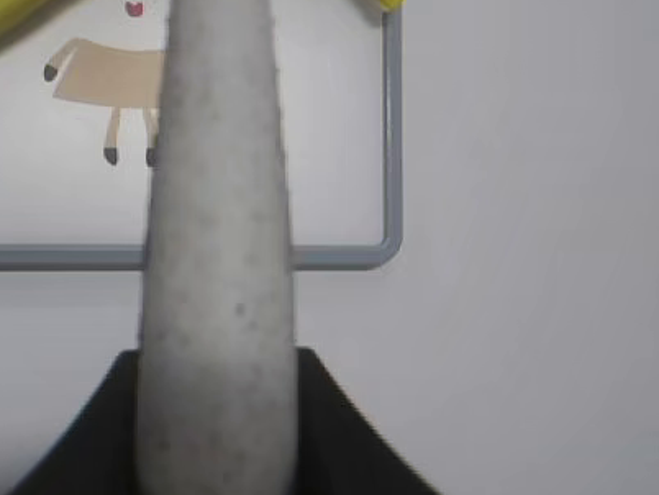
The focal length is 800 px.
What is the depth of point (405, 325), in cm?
33.3
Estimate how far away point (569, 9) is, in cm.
34.5
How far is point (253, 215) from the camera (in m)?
0.092
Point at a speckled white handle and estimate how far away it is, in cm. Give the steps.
Position in the image: (217, 371)
Edges: (145, 277), (290, 277)
Size in pixels = 290 - 145 = 145 px
Real size ≈ 1.7 cm
Distance = focal length · real size / size in pixels = 800 · 1.7 / 145 = 9.4 cm
